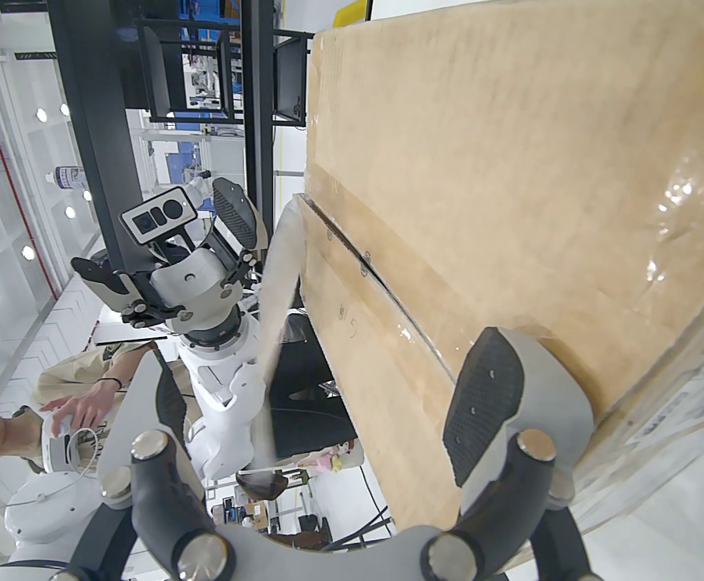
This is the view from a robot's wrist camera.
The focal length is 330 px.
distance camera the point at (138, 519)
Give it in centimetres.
5.9 centimetres
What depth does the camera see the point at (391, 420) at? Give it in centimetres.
18.5 centimetres
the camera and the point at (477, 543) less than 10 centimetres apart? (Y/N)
Y
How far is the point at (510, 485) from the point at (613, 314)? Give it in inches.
1.7 inches
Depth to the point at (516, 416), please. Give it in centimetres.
7.5 centimetres
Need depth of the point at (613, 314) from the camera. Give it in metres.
0.074 metres
